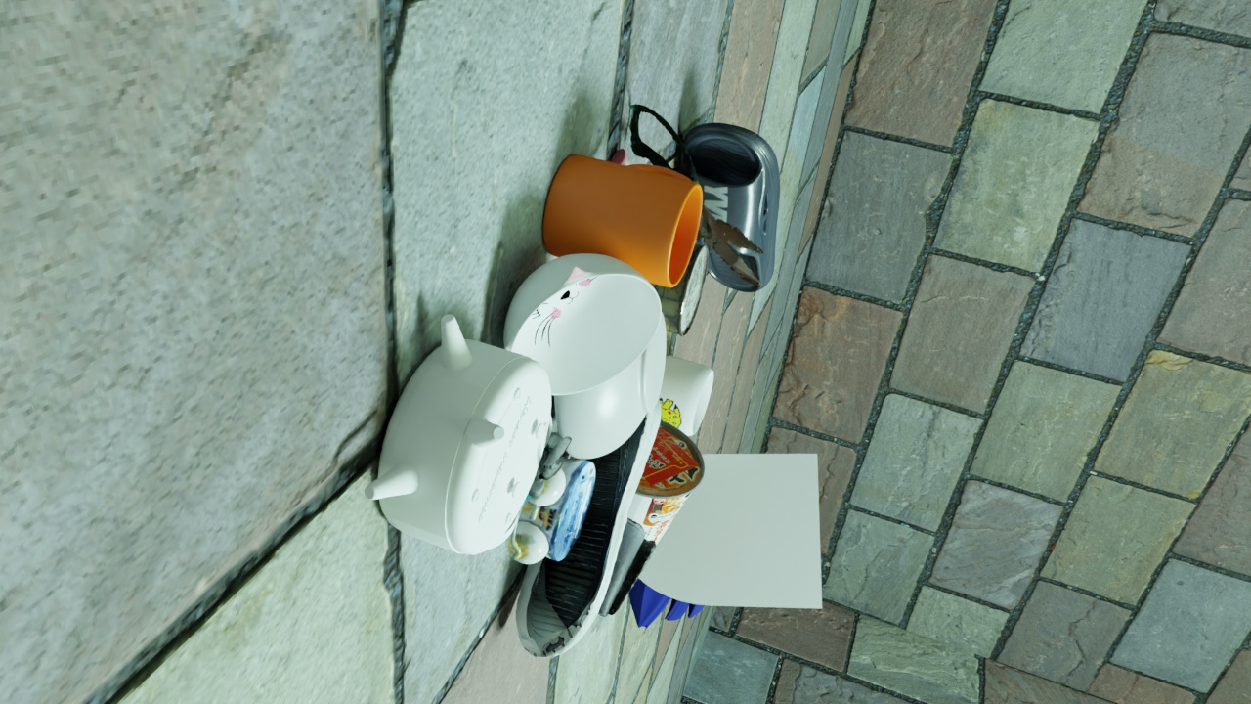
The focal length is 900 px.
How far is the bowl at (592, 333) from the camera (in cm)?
63.2
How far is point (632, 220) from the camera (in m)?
0.630
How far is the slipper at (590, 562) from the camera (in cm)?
83.6
